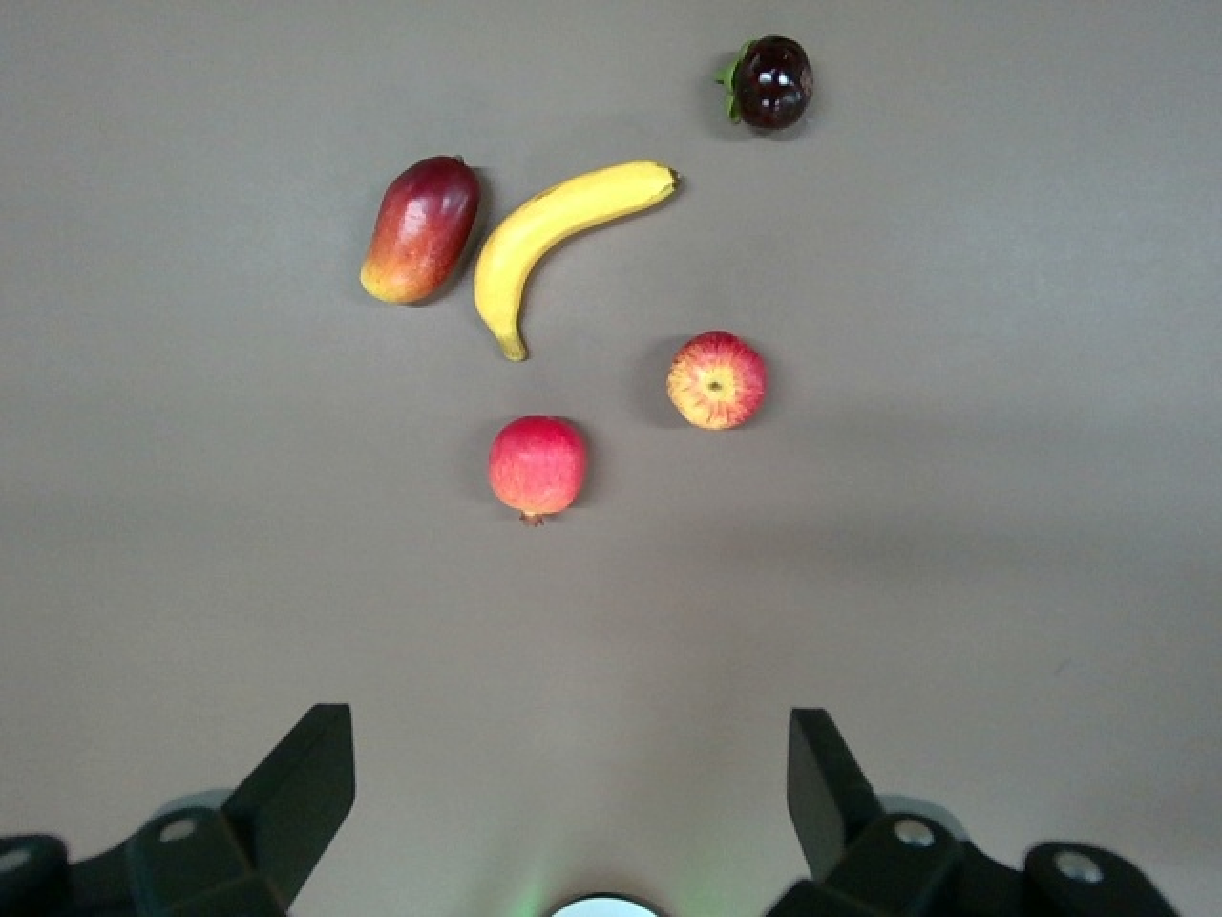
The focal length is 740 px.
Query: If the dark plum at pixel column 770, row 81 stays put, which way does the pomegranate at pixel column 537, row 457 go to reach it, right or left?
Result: Right.
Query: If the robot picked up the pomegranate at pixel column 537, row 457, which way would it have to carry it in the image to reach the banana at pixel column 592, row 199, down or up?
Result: Up.
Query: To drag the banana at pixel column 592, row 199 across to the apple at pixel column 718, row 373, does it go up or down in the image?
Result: Down.
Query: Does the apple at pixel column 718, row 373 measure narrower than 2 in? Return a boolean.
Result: False
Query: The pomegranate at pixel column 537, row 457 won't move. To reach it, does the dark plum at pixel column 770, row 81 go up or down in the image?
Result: Down.
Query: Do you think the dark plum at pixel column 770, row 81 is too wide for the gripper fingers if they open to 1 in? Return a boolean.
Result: True
